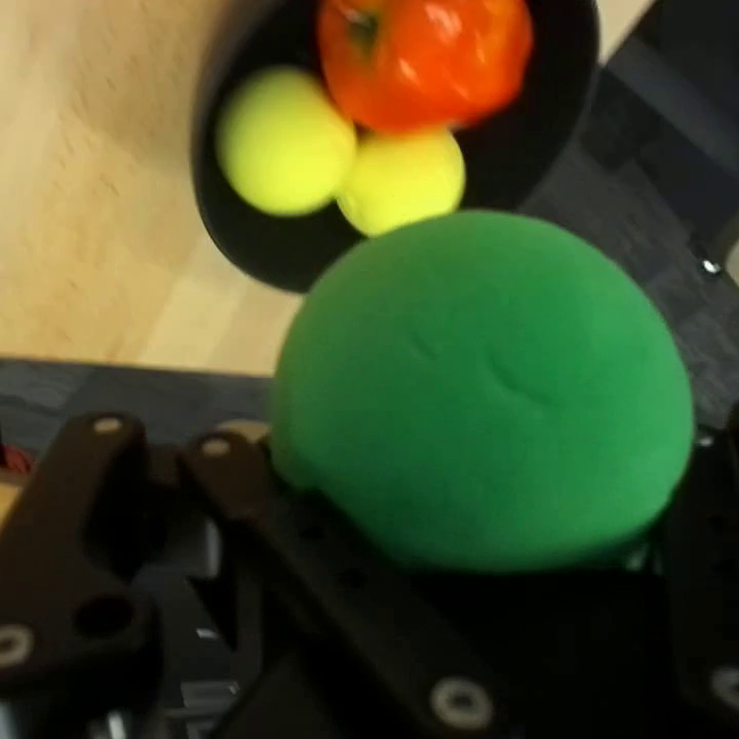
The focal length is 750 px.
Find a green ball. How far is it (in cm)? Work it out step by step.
Pixel: (480, 412)
Edge pixels: (272, 392), (690, 392)
Span in the image = 690 - 272 = 418 px
True span ≈ 6.2 cm
Distance = focal length * true span / span in the image = 750 * 6.2 / 418 = 11.1 cm
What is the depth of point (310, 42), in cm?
32.1
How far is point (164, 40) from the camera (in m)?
0.304
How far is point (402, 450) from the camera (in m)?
0.104
